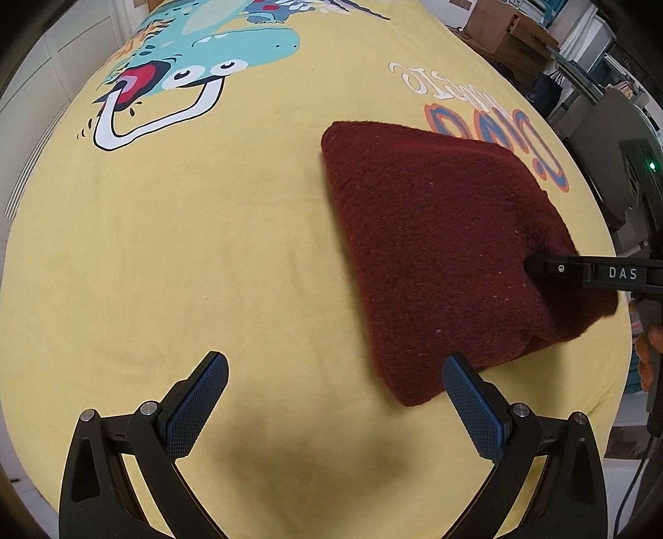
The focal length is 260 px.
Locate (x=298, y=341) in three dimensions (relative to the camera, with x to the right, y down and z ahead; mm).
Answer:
(-28, 47, 194)

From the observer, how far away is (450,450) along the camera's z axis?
0.596ft

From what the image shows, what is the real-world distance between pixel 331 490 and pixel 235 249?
0.745 feet

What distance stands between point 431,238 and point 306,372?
5.37 inches

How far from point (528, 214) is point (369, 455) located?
24.4cm

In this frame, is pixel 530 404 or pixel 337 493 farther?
pixel 530 404

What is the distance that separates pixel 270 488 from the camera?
0.16 m

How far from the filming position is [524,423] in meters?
0.05

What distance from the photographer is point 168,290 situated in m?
0.20

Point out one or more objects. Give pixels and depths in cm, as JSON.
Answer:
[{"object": "yellow dinosaur-print bedspread", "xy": [207, 249], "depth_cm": 21.0}, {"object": "folded maroon knit garment", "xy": [435, 249], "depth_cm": 16.8}]

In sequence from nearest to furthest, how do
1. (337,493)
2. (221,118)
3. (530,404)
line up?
(337,493)
(530,404)
(221,118)

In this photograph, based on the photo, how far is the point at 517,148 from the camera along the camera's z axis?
1.027ft

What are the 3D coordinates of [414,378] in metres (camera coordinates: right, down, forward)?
(0.055, 0.067, 0.160)

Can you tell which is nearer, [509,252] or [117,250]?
[509,252]

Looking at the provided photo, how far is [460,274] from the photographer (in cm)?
16.4

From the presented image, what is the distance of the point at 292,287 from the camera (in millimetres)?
205

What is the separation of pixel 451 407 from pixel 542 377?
137mm

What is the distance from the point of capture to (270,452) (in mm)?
170
